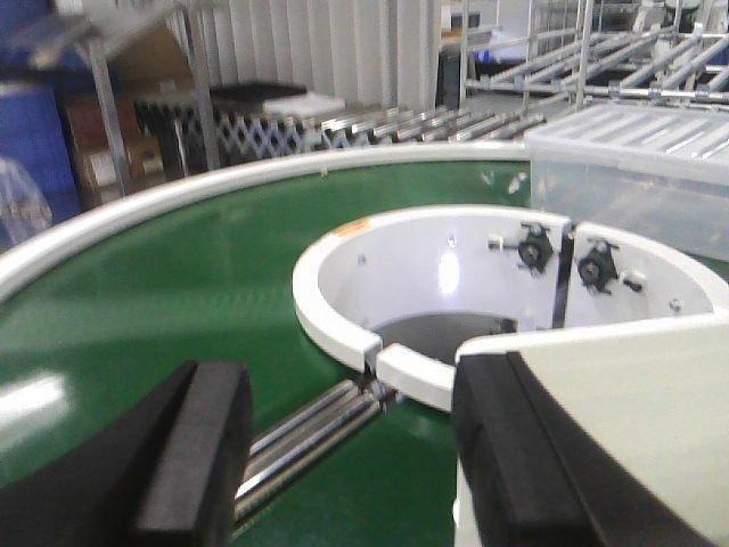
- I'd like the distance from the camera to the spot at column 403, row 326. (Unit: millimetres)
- 1074 millimetres
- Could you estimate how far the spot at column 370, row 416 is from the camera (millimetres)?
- 644 millimetres
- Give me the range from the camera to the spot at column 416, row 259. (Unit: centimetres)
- 110.7 centimetres
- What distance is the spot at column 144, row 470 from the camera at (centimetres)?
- 8.7 centimetres
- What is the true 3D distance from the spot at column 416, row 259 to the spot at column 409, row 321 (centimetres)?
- 12.3 centimetres
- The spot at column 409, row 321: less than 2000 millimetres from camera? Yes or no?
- yes
